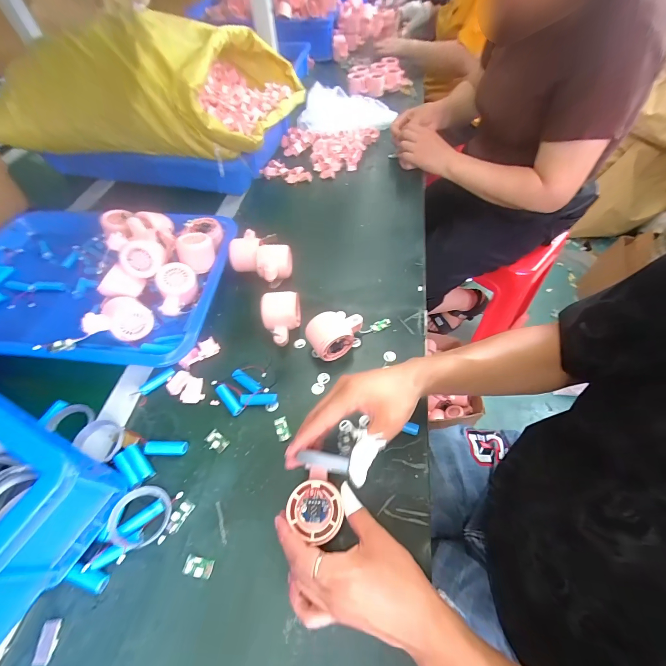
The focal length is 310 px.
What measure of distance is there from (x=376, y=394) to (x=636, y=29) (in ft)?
2.058

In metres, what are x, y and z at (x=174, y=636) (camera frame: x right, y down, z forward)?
(-0.152, 0.289, 0.298)

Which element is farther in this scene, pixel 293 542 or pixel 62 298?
pixel 62 298

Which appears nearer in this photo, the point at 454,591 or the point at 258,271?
the point at 454,591

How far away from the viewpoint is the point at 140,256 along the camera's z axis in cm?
47.7

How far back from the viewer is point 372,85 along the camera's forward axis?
916 millimetres

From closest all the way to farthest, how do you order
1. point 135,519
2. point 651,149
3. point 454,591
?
point 135,519, point 454,591, point 651,149

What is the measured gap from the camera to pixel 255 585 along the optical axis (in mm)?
322

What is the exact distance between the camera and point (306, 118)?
0.823 metres

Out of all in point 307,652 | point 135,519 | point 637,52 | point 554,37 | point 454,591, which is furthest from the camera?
point 554,37

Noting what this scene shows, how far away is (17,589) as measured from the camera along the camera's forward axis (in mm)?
285

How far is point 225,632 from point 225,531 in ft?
0.276

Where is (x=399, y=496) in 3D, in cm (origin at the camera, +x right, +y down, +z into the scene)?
(7.7, 18.9, 36.1)

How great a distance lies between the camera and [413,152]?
663 millimetres

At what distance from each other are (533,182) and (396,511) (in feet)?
2.125

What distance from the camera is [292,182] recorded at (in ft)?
2.408

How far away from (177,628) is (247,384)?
25.6cm

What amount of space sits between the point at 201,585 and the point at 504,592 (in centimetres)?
33.9

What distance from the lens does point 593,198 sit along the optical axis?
719mm

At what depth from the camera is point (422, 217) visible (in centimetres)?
61.2

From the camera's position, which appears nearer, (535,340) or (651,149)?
(535,340)

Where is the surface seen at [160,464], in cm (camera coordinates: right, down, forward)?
(-21.3, 16.2, 38.5)

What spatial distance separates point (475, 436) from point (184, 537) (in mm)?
434
